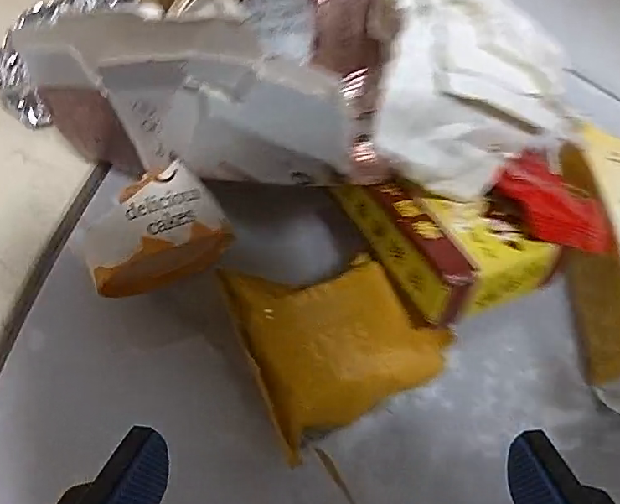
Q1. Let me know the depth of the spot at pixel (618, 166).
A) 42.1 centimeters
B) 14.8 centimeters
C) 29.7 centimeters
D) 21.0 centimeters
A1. D

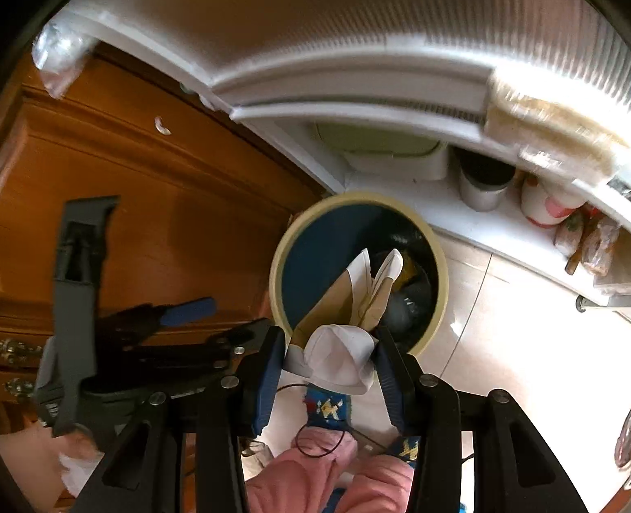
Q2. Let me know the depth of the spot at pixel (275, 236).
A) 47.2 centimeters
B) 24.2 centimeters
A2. A

